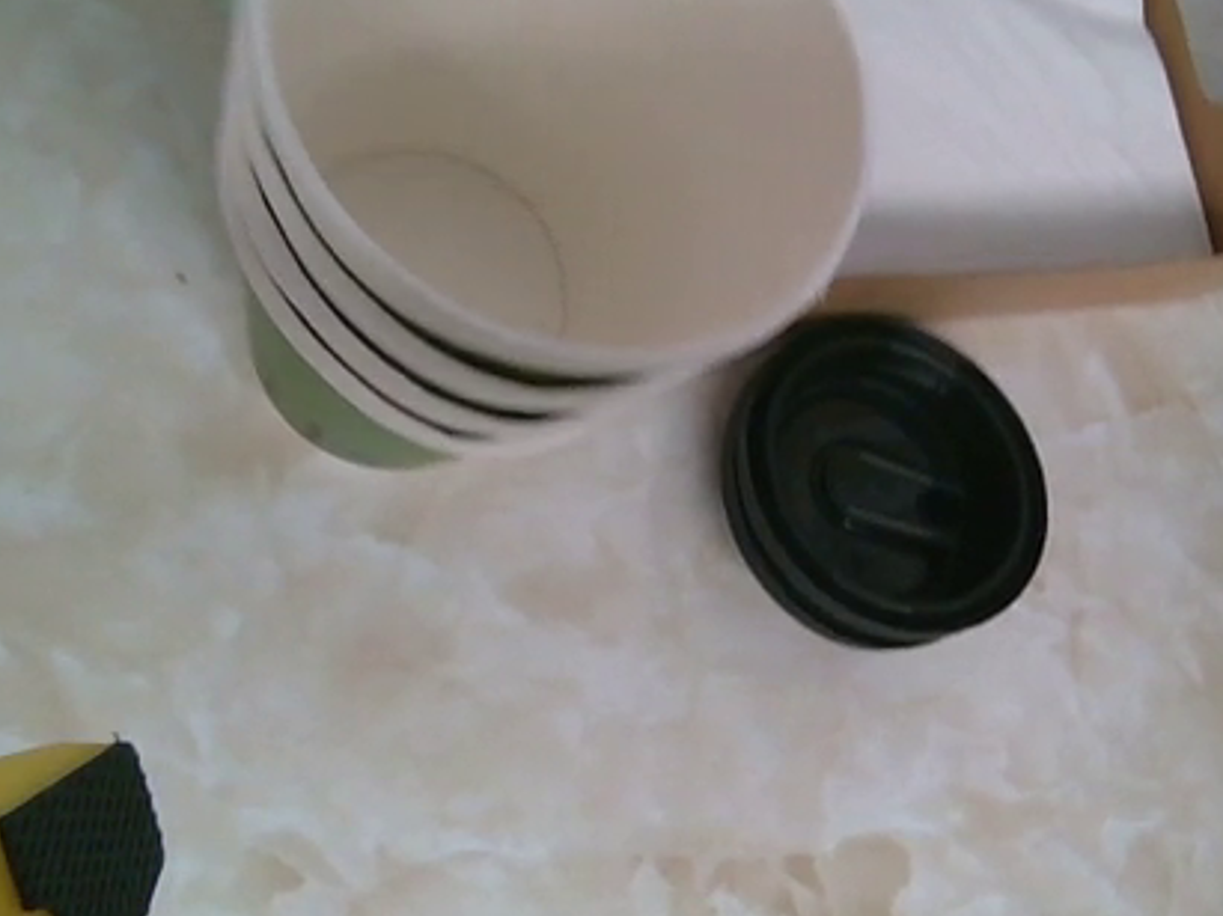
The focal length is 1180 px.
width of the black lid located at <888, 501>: 0.089 m
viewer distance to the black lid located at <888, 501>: 0.322 m
